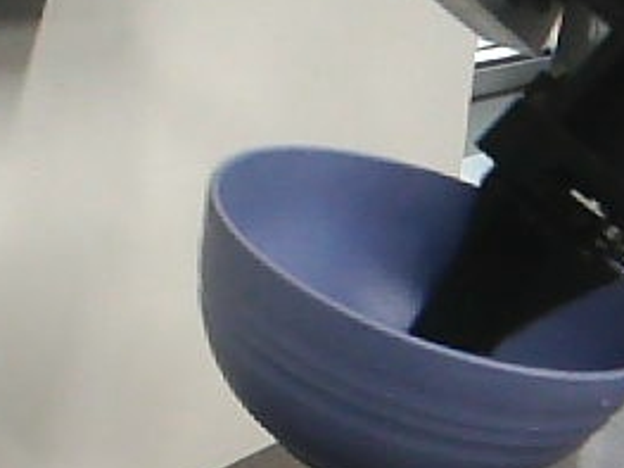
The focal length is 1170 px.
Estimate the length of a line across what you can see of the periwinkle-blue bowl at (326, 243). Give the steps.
True size ≈ 12.1 cm
Opposite edges: (206, 220), (587, 438)
Size in the image = √((587 - 206)² + (438 - 220)²) = 439 px
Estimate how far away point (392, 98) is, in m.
0.705
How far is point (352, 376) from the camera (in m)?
0.305
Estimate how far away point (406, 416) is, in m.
0.305
